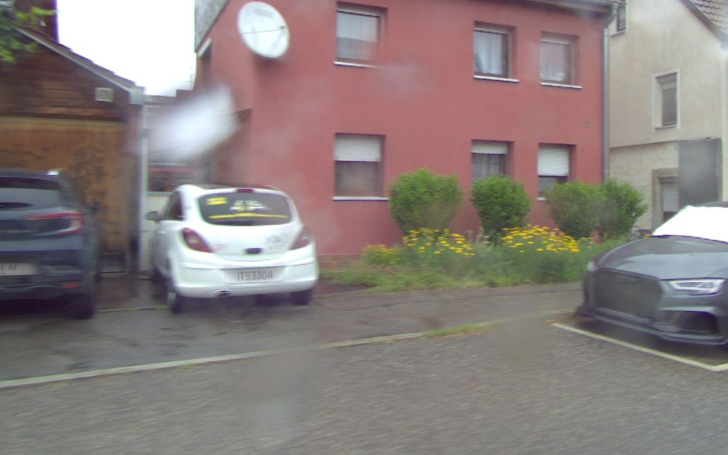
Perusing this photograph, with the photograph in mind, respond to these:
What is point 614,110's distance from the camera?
18.4 meters

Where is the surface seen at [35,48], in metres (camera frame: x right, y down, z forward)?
(-5.12, -2.68, 9.61)

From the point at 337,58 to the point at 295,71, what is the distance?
3.10 ft

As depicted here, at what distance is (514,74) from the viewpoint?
13.0 m

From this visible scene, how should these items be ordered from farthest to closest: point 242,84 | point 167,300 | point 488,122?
point 488,122, point 242,84, point 167,300

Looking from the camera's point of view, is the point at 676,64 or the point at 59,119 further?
the point at 676,64

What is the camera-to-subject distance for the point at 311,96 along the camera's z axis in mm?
11235

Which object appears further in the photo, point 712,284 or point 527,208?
point 527,208

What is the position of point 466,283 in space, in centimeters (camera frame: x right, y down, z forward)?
(152, 80, 918)

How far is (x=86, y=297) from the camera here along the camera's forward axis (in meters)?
6.29

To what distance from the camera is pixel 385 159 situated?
11.9m

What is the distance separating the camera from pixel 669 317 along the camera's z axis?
5.91 m

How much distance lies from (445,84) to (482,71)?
1135 mm

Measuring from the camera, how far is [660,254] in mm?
6014

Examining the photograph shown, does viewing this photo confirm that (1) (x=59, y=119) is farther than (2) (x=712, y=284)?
Yes

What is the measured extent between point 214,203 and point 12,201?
191 centimetres

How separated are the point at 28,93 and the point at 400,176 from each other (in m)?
6.13

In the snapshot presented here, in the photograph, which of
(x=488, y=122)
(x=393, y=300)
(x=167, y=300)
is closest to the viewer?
(x=167, y=300)

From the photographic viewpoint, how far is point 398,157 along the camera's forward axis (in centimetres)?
1197

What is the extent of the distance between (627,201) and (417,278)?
5.95m

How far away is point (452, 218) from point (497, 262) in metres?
2.64

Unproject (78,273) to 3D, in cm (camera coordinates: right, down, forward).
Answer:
(-289, 44, 634)

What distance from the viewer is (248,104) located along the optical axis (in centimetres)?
1082
